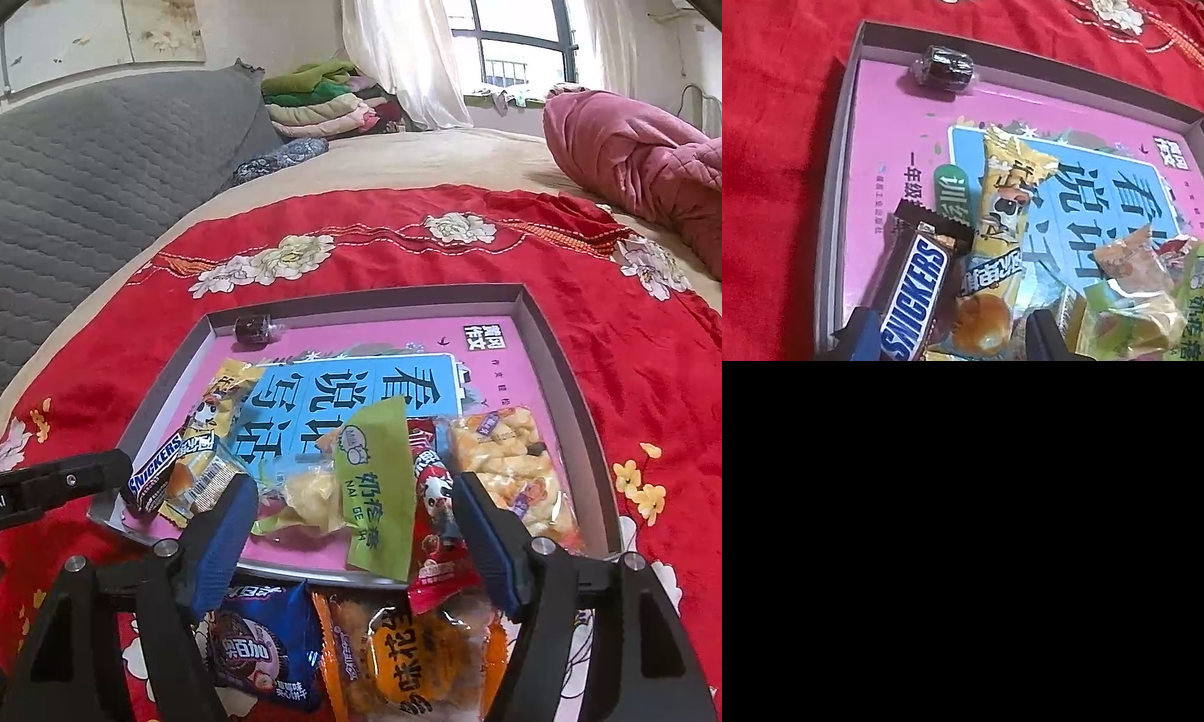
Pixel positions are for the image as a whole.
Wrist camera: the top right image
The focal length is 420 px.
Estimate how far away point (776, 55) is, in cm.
22.3
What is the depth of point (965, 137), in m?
0.25
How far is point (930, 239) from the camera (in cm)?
18.2
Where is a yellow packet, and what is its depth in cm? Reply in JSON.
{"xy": [999, 235], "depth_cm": 17.3}
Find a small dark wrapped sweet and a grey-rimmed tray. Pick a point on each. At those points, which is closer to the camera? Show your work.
Small dark wrapped sweet: pixel (943, 66), depth ≈ 24.1 cm
Grey-rimmed tray: pixel (836, 181), depth ≈ 18.1 cm
Compare the depths: 18.1 < 24.1
Answer: grey-rimmed tray
